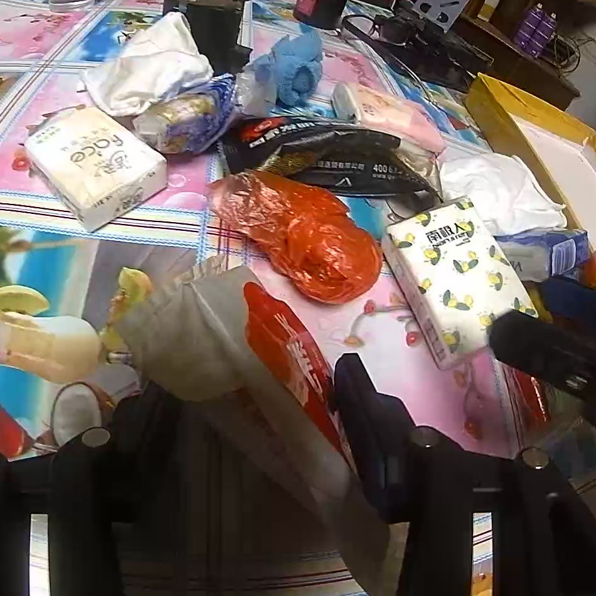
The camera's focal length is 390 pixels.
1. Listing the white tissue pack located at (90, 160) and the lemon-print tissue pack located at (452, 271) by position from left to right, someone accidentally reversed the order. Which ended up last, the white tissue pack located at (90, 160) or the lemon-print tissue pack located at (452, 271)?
the white tissue pack
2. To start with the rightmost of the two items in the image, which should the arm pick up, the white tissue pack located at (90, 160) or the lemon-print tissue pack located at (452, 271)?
the lemon-print tissue pack
